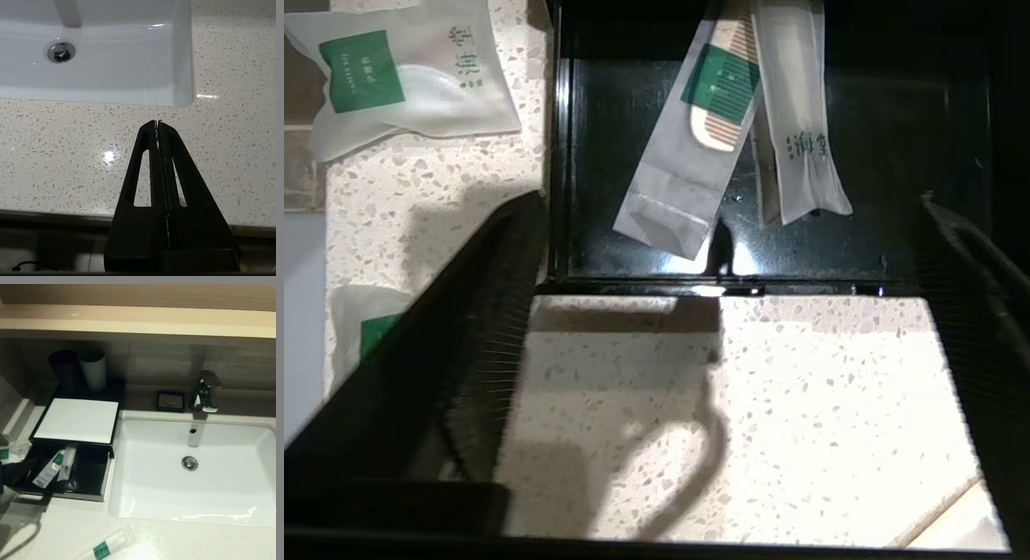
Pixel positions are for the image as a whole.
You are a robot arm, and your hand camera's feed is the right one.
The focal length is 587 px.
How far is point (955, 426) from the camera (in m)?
0.279
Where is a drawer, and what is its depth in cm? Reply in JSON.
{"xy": [914, 139], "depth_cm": 26.9}
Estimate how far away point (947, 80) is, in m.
0.271
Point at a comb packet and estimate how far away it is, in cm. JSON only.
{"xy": [690, 139], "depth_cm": 25.5}
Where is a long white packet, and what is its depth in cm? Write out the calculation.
Pixel: (799, 121)
Edges: (764, 103), (825, 94)
Apparent size = sqrt((825 - 764)^2 + (103 - 94)^2) = 62 px
True size ≈ 2.7 cm
Distance = focal length * true size / apparent size = 587 * 2.7 / 62 = 25.6 cm
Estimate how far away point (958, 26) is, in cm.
26.7
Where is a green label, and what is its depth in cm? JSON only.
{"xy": [389, 77], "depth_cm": 23.5}
